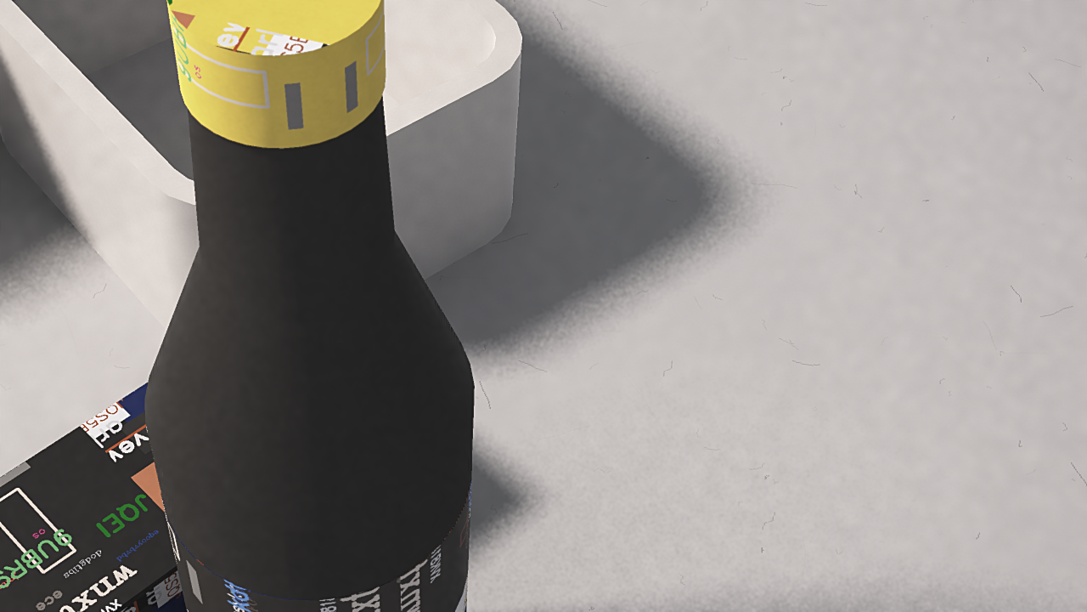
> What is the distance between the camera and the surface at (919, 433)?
467 millimetres
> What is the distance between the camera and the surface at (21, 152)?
509 millimetres
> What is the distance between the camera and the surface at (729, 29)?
584 millimetres
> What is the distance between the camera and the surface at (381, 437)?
269 millimetres
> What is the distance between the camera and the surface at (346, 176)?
235 millimetres
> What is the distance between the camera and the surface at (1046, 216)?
530 millimetres
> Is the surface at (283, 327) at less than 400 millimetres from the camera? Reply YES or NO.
YES
